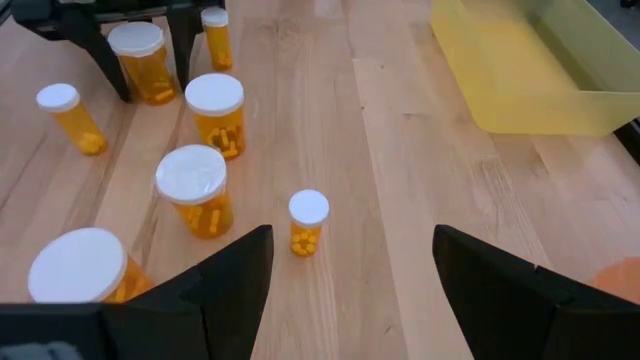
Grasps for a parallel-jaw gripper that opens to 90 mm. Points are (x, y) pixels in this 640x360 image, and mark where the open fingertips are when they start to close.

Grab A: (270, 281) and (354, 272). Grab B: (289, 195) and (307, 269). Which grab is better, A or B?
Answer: B

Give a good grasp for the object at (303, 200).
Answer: [[274, 223], [338, 231]]

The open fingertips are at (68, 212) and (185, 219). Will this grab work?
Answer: No

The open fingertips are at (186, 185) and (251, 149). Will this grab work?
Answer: No

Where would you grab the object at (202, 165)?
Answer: [[151, 213], [244, 180]]

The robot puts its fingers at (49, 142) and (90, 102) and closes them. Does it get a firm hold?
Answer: Yes

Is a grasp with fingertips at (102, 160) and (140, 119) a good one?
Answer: No

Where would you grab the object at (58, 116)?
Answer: [[45, 136], [106, 110]]

